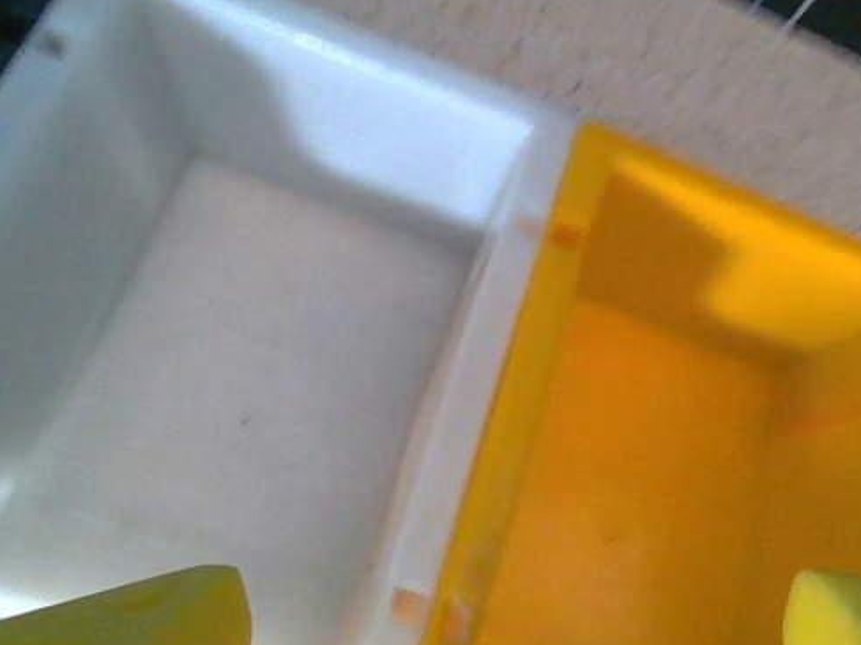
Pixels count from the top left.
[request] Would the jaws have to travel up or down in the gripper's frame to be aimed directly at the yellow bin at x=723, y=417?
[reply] Down.
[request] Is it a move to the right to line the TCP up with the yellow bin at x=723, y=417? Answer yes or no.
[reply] Yes.
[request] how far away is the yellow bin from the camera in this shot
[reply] About 245 millimeters.
